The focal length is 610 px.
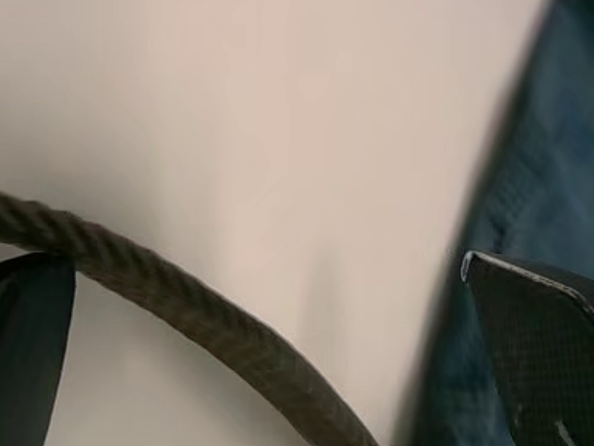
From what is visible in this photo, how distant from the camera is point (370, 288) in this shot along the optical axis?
16.0 cm

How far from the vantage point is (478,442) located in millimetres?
177

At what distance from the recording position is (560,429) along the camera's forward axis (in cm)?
7.5

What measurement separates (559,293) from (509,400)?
0.02 m

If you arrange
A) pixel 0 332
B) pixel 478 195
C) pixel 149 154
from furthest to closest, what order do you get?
pixel 478 195, pixel 149 154, pixel 0 332

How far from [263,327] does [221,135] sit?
40 millimetres

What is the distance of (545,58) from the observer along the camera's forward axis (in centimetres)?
23.2

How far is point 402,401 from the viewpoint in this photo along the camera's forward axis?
0.558ft

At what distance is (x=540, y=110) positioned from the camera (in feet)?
0.74

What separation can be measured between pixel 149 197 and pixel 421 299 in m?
0.09

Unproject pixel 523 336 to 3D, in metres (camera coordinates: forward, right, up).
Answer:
(0.085, 0.031, -0.016)

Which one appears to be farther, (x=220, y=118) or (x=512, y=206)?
(x=512, y=206)

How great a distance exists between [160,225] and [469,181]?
113mm

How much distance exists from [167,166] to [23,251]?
34 millimetres

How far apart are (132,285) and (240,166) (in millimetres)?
43

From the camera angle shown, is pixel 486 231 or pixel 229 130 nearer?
pixel 229 130

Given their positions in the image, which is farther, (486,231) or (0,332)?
(486,231)

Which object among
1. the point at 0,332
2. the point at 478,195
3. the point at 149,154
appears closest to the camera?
the point at 0,332

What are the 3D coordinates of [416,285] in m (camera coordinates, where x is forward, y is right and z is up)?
(0.173, 0.033, -0.018)

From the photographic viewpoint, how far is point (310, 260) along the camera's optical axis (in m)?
0.14

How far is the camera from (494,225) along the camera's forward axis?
20.3 centimetres

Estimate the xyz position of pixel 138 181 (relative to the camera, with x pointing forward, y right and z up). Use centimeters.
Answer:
(11.1, -2.9, 0.8)

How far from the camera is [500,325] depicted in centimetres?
9.2
